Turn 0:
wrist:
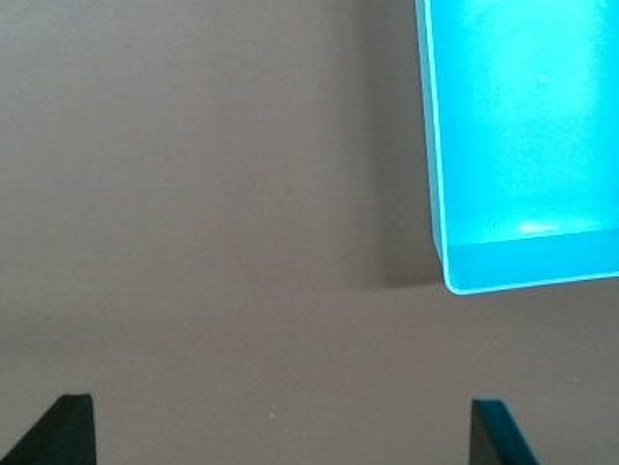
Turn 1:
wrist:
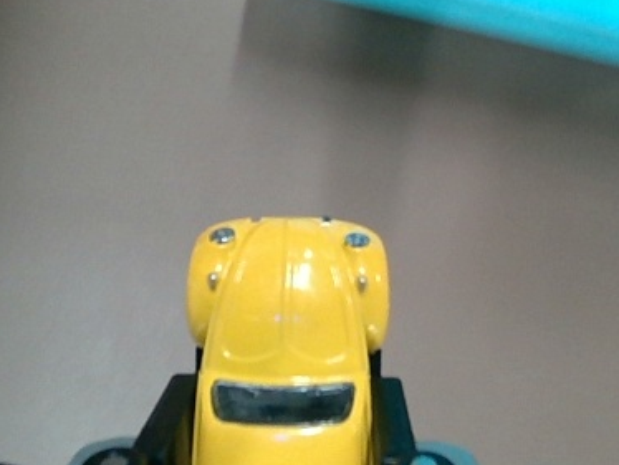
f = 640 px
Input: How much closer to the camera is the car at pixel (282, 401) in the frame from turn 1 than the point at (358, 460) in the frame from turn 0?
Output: 54.6 cm
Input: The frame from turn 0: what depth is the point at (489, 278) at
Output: ~54.4 cm
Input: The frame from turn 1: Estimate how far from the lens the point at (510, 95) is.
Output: ~44.2 cm
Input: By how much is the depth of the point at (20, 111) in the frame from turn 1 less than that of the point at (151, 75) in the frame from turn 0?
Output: 16.5 cm
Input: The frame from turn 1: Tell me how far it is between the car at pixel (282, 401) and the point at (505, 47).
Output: ~37.4 cm
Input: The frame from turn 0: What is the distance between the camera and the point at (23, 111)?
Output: ~59.1 cm
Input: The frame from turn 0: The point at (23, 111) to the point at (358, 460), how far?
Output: ~47.6 cm
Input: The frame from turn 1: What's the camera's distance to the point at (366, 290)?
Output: ~14.8 cm
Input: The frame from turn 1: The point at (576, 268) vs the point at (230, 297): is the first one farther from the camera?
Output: yes
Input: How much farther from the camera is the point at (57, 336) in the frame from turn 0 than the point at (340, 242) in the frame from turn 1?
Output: 49.6 cm
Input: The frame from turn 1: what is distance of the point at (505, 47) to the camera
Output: ~43.8 cm
